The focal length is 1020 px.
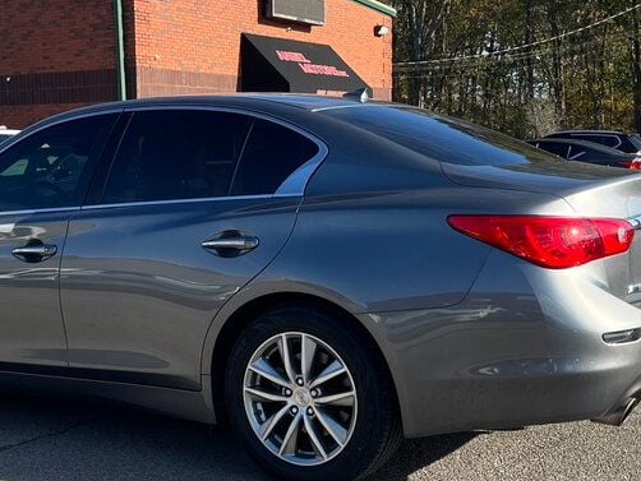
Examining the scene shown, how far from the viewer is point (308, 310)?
4.10 meters

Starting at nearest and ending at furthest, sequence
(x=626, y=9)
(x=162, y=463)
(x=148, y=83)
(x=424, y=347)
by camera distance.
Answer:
(x=424, y=347), (x=162, y=463), (x=148, y=83), (x=626, y=9)

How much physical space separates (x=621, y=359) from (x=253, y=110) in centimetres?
191

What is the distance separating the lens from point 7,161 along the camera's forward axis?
5194 mm

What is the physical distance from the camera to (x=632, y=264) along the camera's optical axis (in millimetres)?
4103

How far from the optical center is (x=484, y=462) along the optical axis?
452 cm

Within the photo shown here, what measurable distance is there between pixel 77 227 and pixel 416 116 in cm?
172

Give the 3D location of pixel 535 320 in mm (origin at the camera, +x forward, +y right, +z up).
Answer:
(3762, 782, -294)

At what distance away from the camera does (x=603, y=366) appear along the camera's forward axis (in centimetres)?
384

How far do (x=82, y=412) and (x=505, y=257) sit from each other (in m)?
2.73

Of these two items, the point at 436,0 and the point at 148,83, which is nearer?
the point at 148,83

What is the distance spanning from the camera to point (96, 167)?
487 centimetres

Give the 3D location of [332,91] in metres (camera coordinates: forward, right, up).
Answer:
(25.19, 0.29, 3.66)

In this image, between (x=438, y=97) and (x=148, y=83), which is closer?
(x=148, y=83)

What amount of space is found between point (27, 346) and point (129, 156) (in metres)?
1.05

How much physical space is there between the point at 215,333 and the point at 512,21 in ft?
166

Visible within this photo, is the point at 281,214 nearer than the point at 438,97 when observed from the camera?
Yes

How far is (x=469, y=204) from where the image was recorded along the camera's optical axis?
3.90 meters

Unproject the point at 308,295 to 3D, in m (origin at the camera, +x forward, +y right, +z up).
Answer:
(4.10, -0.05, -0.22)

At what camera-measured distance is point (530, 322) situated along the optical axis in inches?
148

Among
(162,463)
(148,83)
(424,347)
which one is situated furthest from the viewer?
(148,83)

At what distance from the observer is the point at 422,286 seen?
3.87m

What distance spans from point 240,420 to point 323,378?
1.50 feet
